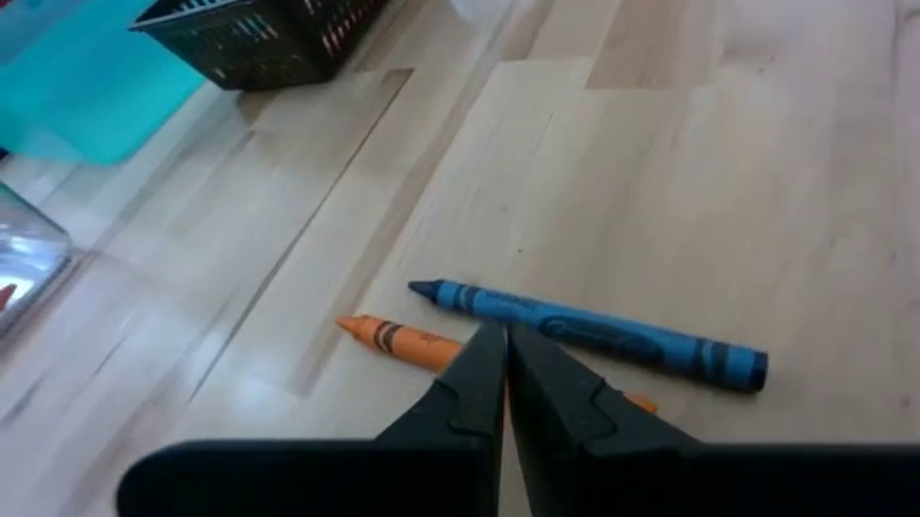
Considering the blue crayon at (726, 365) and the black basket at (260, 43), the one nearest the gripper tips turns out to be the blue crayon.
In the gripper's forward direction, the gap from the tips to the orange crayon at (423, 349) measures 1.2 cm.
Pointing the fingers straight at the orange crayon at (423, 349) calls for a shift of 2.1 cm left and 0.9 cm down.
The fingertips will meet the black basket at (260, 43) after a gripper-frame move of 11.0 cm left, 7.9 cm up and 15.3 cm forward.
